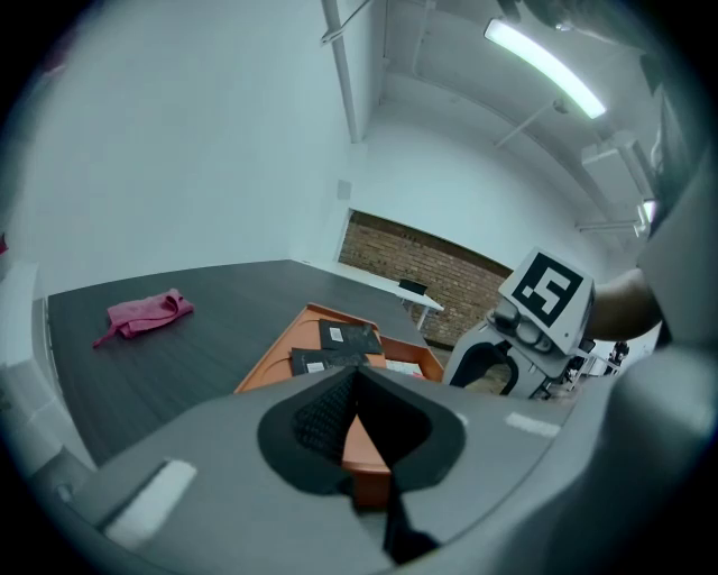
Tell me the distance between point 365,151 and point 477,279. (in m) 2.01
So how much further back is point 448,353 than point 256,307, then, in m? 1.65
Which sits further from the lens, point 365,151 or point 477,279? point 477,279
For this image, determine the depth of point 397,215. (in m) 1.71
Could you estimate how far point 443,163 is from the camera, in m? 1.54
